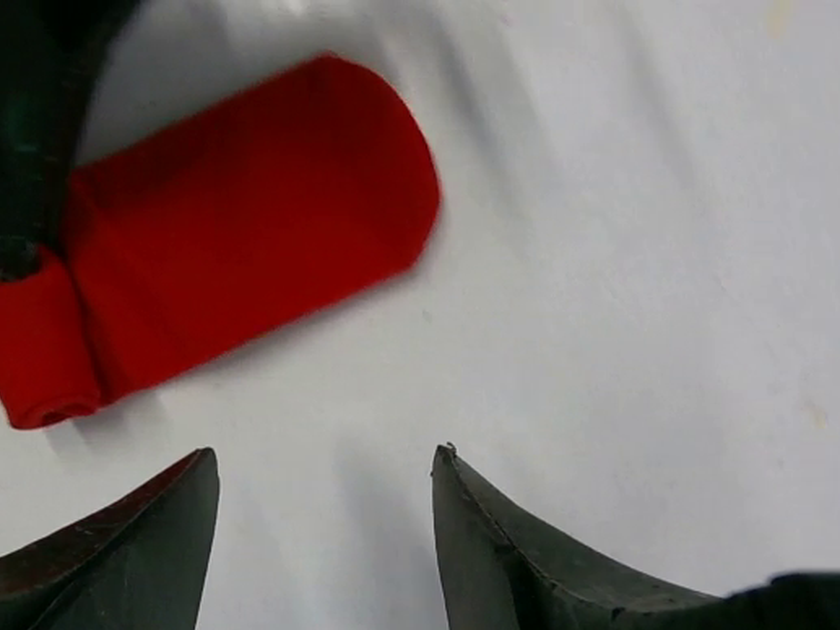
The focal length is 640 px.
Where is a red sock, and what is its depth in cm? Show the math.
Location: (268, 207)
Endpoints: (151, 136), (230, 348)
Apparent size = sqrt((230 - 151)^2 + (348 - 136)^2) = 226 px
Actual size ≈ 7.7 cm
Depth = focal length * actual size / apparent size = 640 * 7.7 / 226 = 21.8 cm
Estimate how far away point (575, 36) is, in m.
0.219
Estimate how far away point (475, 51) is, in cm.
21.9
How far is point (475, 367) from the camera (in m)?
0.232
